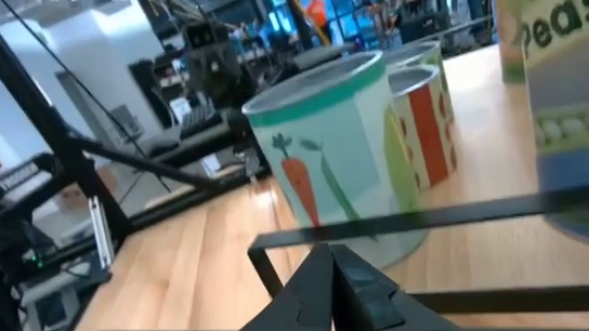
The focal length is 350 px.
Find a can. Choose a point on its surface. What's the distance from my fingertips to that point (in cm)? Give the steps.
Where the fingertips would meet: pixel (334, 257), depth ≈ 10.9 cm
Can: pixel (322, 117), depth ≈ 13.3 cm
Forward = object depth - fingertip depth = 13.3 - 10.9 = 2.4 cm
Right of the fingertips ≈ -0.2 cm
Down from the fingertips ≈ -4.9 cm
Distance = sqrt(forward^2 + right^2 + down^2) = sqrt(2.4^2 + (-0.2)^2 + (-4.9)^2) = 5.5 cm
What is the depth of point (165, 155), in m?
1.08
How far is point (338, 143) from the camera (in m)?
0.14
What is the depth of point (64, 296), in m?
1.41
